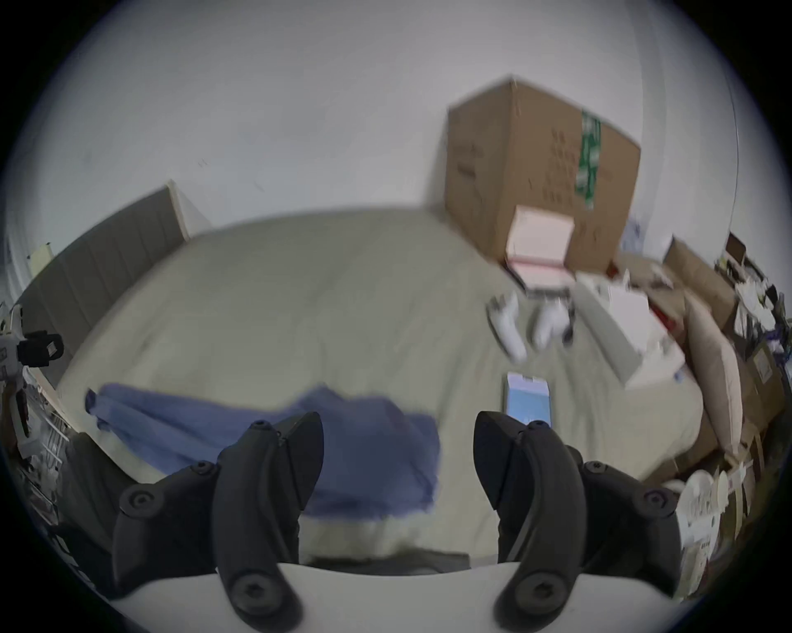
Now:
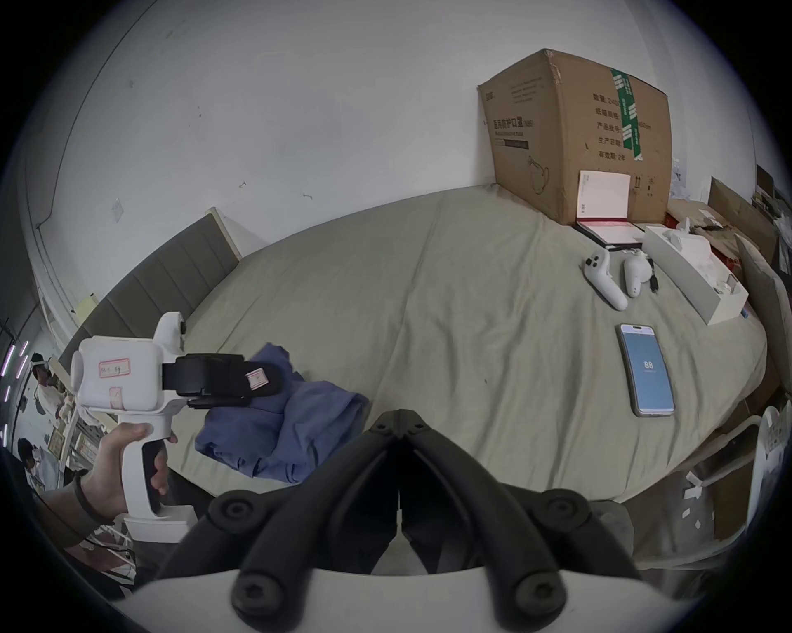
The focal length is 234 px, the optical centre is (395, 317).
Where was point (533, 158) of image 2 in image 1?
[477, 188]
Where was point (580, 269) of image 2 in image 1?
[486, 310]
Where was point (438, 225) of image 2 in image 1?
[365, 242]
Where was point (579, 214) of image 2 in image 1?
[509, 252]
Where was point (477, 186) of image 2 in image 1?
[425, 207]
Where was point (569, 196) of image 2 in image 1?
[500, 232]
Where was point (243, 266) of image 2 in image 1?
[185, 247]
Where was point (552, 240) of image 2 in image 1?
[470, 275]
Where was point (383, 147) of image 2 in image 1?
[341, 153]
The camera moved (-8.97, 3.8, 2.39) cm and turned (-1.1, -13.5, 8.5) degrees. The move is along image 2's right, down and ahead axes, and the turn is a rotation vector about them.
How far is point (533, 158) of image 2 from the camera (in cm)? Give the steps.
Same point in image 1: (477, 188)
Lens distortion: too large to triangulate
Depth by eye ≈ 53.3 cm
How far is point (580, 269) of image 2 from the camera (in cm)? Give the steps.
Same point in image 1: (486, 310)
Lens distortion: too large to triangulate
Depth by eye ≈ 35.9 cm
